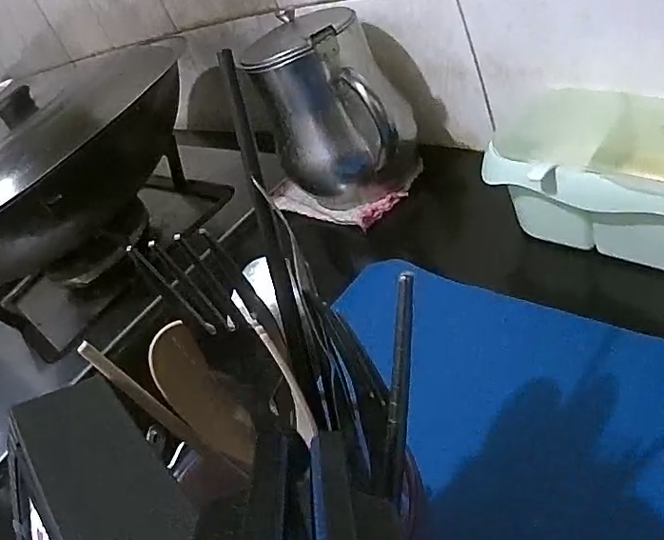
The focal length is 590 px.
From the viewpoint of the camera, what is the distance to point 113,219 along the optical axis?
1.719 ft

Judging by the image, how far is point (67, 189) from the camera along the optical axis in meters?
0.40

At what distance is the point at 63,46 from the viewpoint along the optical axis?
35.88 inches

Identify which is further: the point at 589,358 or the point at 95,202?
the point at 95,202

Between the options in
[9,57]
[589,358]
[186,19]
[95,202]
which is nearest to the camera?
[589,358]

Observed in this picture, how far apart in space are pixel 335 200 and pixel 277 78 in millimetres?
114

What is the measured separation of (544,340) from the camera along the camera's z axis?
0.32 meters

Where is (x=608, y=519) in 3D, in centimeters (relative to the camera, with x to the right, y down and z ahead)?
(12.8, 11.1, 22.8)

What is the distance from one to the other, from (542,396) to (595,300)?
7.5 cm

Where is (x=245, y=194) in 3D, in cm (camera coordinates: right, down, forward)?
(-8.4, -7.4, 56.7)

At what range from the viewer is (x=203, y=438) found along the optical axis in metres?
0.17

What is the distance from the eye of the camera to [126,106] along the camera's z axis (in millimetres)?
416

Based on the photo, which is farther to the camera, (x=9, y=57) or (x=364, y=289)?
(x=9, y=57)

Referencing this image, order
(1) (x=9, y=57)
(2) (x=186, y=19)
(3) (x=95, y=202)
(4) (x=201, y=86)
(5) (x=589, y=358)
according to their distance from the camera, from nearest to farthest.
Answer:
1. (5) (x=589, y=358)
2. (3) (x=95, y=202)
3. (2) (x=186, y=19)
4. (4) (x=201, y=86)
5. (1) (x=9, y=57)

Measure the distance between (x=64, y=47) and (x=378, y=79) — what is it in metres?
0.74

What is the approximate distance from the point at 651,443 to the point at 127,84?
447 mm

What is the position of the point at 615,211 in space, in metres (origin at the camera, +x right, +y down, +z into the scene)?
(0.159, -0.034, 0.300)

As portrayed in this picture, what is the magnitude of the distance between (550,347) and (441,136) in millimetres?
254

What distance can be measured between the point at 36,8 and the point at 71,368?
75.6cm

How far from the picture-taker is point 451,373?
1.073ft

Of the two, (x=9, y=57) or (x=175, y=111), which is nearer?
(x=175, y=111)

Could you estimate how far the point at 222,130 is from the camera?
0.76m

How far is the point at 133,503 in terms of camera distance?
11.7cm
